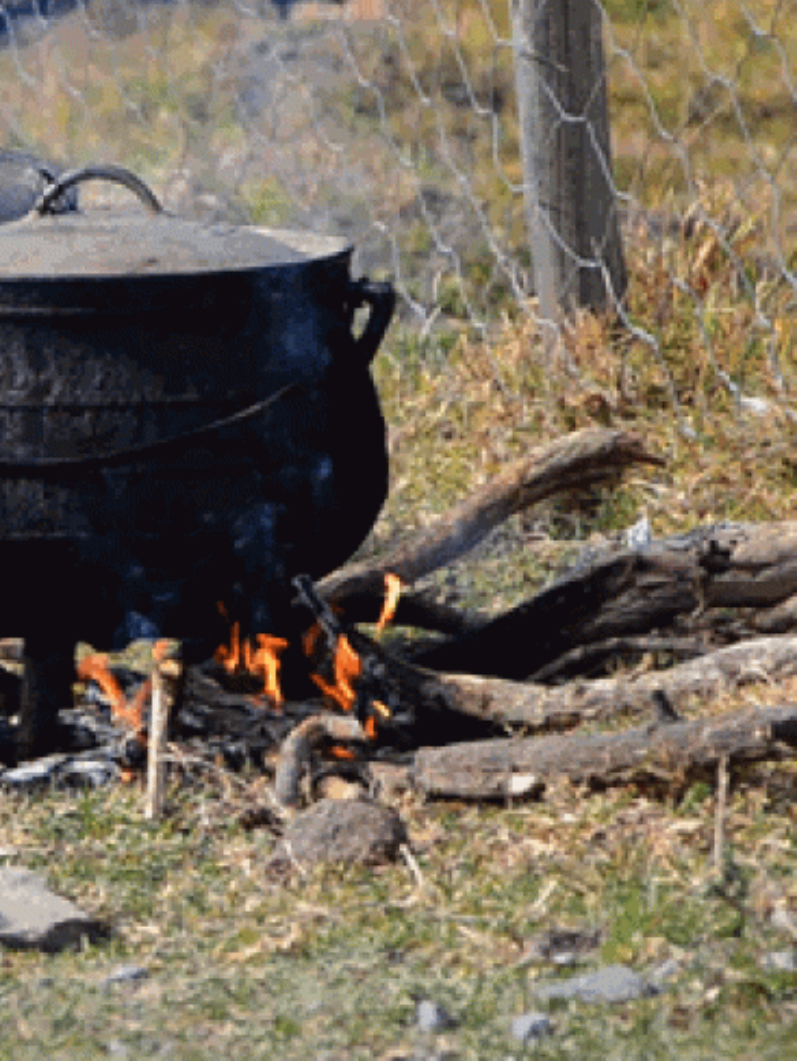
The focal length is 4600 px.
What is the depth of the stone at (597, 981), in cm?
662.5
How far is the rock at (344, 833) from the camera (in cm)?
795.3
